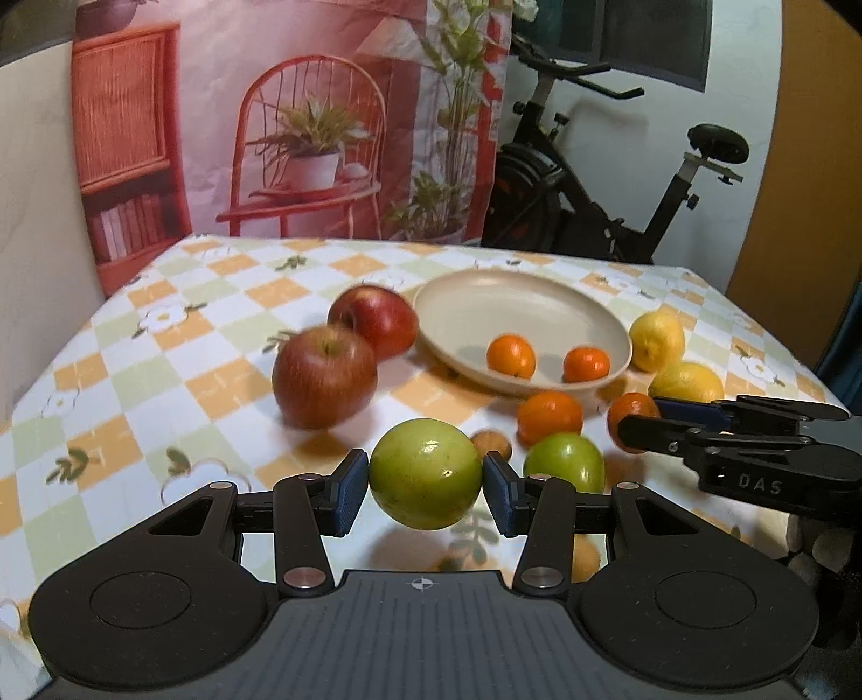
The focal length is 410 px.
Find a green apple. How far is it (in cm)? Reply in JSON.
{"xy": [423, 467], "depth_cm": 13.9}
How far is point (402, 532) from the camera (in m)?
0.199
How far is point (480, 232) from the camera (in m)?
1.462
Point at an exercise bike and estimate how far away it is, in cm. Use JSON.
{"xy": [528, 217], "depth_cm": 139.3}
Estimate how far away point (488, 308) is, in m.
0.391
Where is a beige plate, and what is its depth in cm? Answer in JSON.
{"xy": [462, 309], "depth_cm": 38.1}
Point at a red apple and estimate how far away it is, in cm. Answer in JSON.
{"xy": [324, 372], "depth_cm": 22.5}
